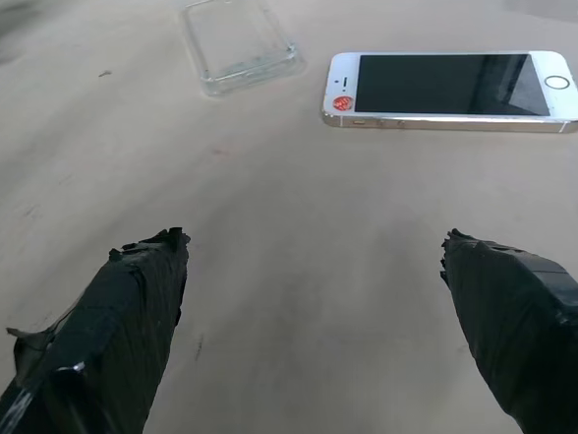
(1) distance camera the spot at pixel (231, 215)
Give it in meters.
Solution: about 0.158 m
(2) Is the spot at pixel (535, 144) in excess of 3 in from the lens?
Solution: yes
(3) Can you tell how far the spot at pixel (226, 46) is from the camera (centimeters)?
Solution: about 24.2 cm
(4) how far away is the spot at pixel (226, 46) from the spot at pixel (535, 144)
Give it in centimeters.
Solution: about 17.8 cm
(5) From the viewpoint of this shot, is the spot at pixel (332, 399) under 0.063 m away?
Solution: no
